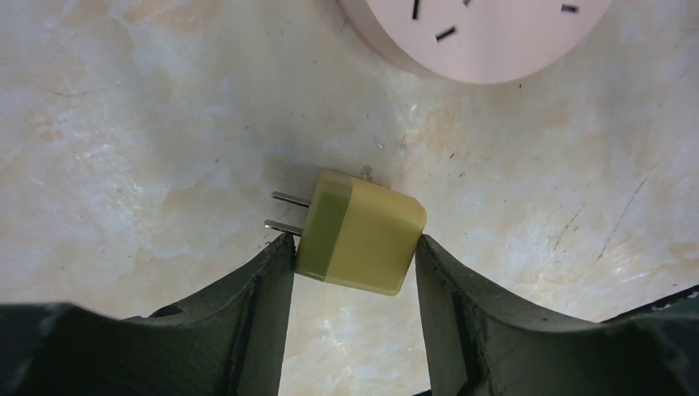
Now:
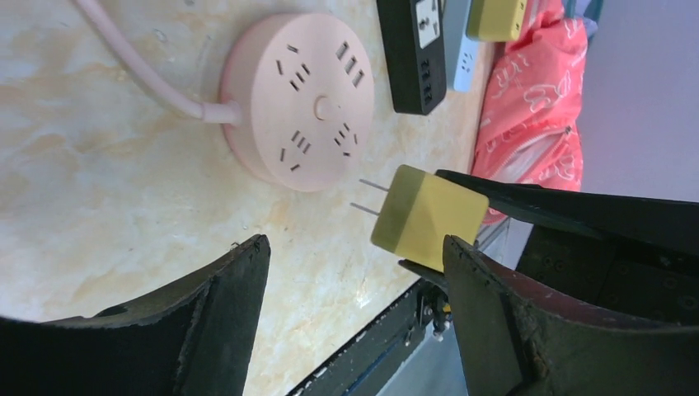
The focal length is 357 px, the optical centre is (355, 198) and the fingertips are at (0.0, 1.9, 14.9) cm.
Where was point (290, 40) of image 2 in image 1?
out of view
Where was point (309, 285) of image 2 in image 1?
[493, 246]
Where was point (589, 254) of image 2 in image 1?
out of view
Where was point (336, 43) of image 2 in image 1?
out of view
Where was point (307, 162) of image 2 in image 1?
[473, 23]
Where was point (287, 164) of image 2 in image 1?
[427, 27]
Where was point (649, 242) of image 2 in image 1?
out of view
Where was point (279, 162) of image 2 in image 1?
[411, 23]
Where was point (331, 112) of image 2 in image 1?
out of view
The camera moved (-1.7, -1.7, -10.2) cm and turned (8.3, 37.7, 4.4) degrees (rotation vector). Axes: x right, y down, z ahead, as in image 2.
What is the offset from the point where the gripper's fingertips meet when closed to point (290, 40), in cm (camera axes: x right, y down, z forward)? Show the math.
In image 1: out of view, so can't triangulate
Estimated depth ≈ 19.1 cm
Right of the camera = (x − centre x) × depth ÷ focal length = (290 − 355) × 19.1 ÷ 357 = -3.5 cm
Down from the camera = (y − centre y) × depth ÷ focal length = (40 − 198) × 19.1 ÷ 357 = -8.5 cm
From the fingertips = (right, down, depth) − fingertips = (-3.5, -8.5, 19.1) − (0.0, 1.9, 14.9) = (-3.5, -10.4, 4.2) cm
Between the fingers? no
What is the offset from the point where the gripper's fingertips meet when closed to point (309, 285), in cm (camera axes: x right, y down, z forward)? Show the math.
In image 1: (493, 246)
Lens distortion: small
With the camera's turn undone = (493, 246) rotated by (-8.3, -37.7, -4.4) degrees = (254, 298)
Parallax in x = 254 − 309 = -55 px
Pixels from centre = 254 − 355 = -101 px
Depth = (focal length × move right − pixels from centre × move ahead) ÷ parallax = (357 × (-1.7) − (-101) × (-10.2)) ÷ (-55) = (-606.9 − 1030.2) ÷ (-55) = -1637.1 ÷ (-55) = 29.8 cm
Right of the camera = (x − centre x) × depth ÷ focal length = (309 − 355) × 29.8 ÷ 357 = -3.8 cm
Down from the camera = (y − centre y) × depth ÷ focal length = (285 − 198) × 29.8 ÷ 357 = 7.3 cm
From the fingertips = (right, down, depth) − fingertips = (-3.8, 7.3, 29.8) − (0.0, 1.9, 14.9) = (-3.8, 5.4, 14.9) cm
Between the fingers? no
